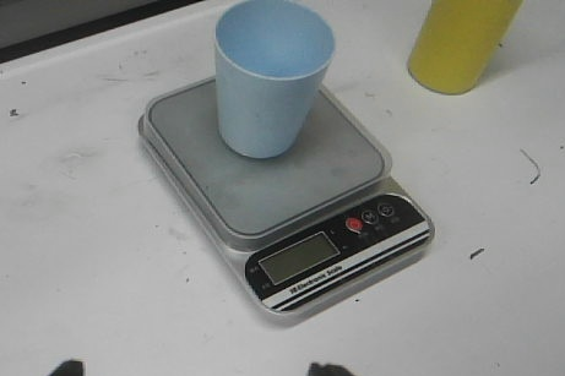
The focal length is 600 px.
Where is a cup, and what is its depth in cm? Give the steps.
Position in the image: (275, 43)
Opposite edges: (216, 78), (321, 78)
Size in pixels = 321 - 216 = 105 px
Physical size ≈ 6.6 cm
Distance from the camera = focal length * physical size / size in pixels = 600 * 6.6 / 105 = 37.7 cm
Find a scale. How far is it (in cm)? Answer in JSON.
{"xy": [310, 223], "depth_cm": 41.9}
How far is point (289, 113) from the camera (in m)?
0.384
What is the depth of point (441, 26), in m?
0.489
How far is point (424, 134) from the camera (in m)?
0.505
